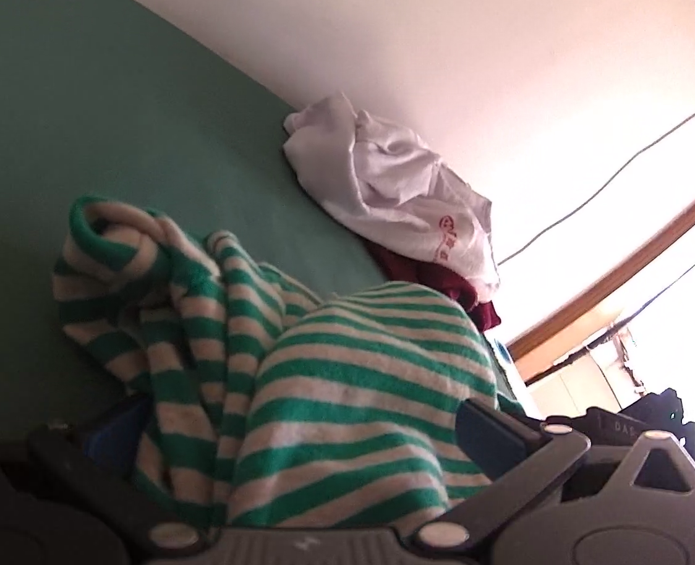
Guess how far the point at <117, 171> is from the lens. (Unit: millimetres) A rough figure will do. Digits only. 208
Guess how far the point at <593, 477> is from the lens. (Unit: millimetres) A rough figure will do. Digits only. 78
Guess how far the point at <119, 78> is from the lens. (Unit: millimetres) A rough figure will do. Digits only. 266
